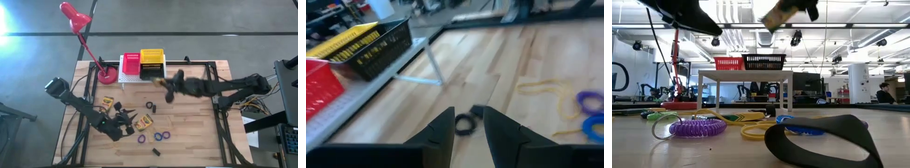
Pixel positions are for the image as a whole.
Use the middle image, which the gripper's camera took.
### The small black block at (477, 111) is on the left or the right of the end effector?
right

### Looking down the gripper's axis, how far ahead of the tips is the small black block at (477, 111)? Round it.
roughly 18cm

